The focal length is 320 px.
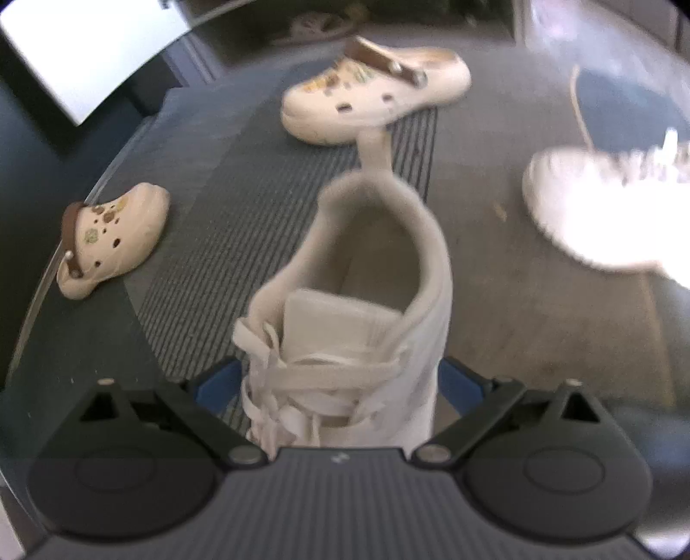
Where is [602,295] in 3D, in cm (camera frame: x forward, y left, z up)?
(19.7, -20.4, -1.0)

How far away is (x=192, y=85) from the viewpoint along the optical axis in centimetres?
63.0

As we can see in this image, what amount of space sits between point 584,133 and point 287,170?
1.206 ft

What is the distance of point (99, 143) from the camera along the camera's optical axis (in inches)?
22.42

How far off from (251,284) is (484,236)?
0.212m

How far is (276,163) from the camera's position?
0.366 metres

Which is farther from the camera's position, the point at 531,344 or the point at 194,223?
the point at 194,223

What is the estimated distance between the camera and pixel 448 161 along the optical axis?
0.298 m

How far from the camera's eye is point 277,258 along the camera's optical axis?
0.967 feet

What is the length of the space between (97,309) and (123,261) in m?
0.091

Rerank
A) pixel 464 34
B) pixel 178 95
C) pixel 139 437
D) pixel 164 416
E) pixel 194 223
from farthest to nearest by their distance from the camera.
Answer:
pixel 178 95
pixel 464 34
pixel 194 223
pixel 164 416
pixel 139 437

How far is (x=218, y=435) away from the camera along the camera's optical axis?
0.216 feet

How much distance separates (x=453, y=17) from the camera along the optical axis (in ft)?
1.699

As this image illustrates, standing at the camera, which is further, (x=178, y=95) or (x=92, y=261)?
(x=178, y=95)

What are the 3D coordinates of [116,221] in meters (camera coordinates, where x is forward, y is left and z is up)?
(0.328, 0.298, 0.080)

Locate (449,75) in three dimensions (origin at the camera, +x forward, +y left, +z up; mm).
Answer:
(316, -123, 253)

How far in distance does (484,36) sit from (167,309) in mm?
722

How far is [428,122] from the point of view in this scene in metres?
0.336

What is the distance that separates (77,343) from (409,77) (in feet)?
1.833

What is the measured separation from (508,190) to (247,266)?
26.0 cm

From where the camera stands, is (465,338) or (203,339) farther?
(203,339)

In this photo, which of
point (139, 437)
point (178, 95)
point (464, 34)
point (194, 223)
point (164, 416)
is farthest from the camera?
point (178, 95)

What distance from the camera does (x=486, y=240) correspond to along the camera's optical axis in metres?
0.247
